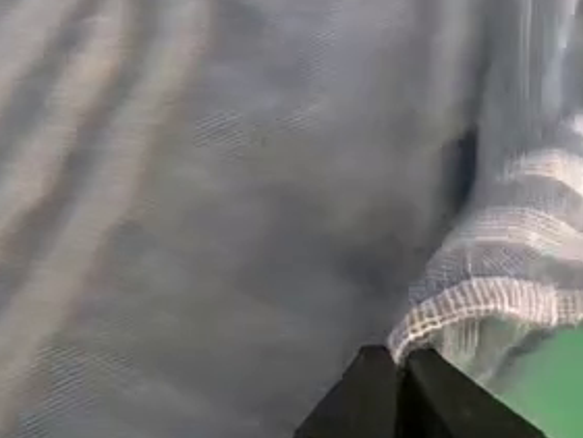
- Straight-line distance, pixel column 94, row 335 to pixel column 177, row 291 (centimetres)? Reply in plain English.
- Pixel column 94, row 335 and pixel column 177, row 291 sit about 2.1 cm from each other.
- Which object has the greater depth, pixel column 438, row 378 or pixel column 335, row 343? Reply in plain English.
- Between pixel column 335, row 343 and pixel column 438, row 378, the one that lies farther from the camera is pixel column 335, row 343.
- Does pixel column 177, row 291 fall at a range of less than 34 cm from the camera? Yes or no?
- Yes
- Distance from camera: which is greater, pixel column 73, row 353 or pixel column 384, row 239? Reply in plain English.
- Between pixel column 73, row 353 and pixel column 384, row 239, the greater distance from the camera belongs to pixel column 384, row 239.
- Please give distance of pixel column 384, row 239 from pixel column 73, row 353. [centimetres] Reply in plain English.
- Between pixel column 384, row 239 and pixel column 73, row 353, the distance is 8.3 cm.
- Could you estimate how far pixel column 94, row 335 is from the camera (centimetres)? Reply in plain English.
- The camera depth at pixel column 94, row 335 is 13.6 cm.
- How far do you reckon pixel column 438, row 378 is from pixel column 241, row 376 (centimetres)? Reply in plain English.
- The segment joining pixel column 438, row 378 and pixel column 241, row 376 has a length of 6.8 cm.
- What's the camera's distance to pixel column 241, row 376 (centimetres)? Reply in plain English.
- Along the camera's viewing axis, pixel column 241, row 376 is 14.8 cm out.
